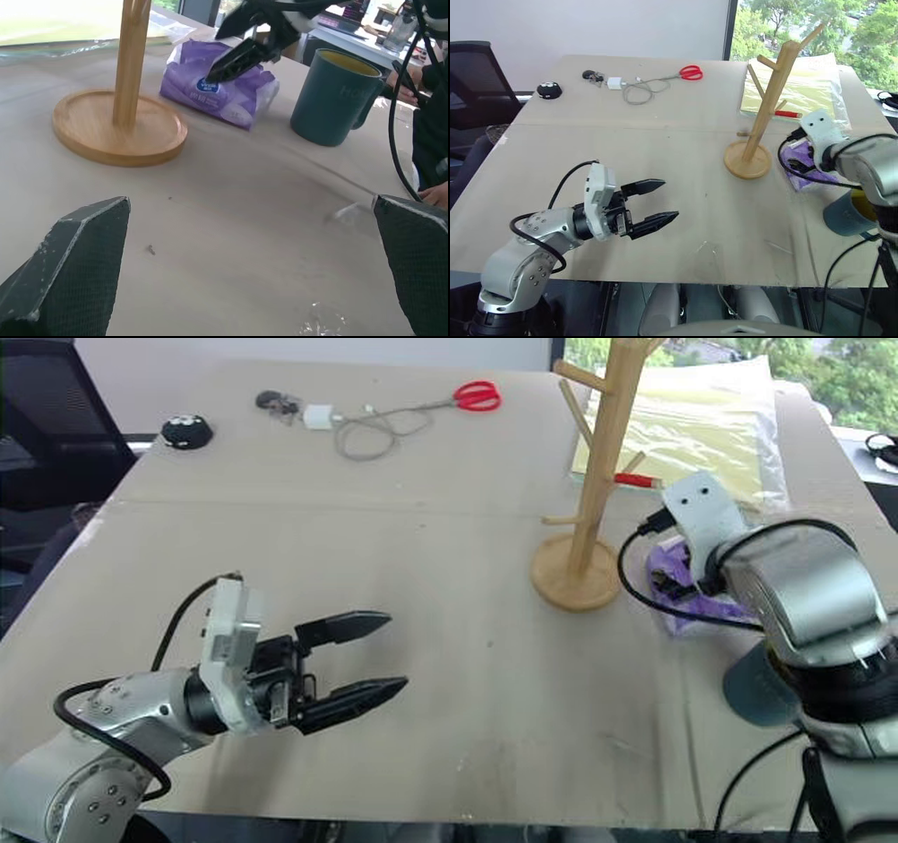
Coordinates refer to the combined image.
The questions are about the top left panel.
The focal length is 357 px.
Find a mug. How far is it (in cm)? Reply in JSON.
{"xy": [334, 96], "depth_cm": 38.4}
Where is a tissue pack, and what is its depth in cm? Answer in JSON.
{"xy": [216, 88], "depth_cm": 38.4}
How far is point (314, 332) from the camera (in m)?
0.21
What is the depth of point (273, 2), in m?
0.29
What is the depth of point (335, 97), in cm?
38.5
